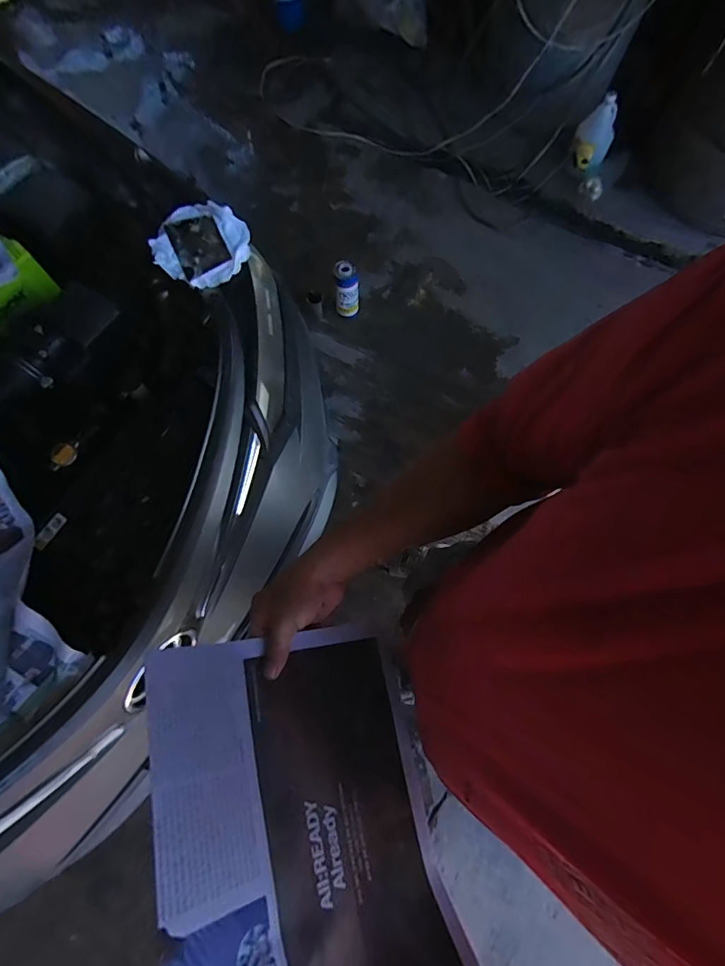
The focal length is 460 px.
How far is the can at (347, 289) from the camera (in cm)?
167.0
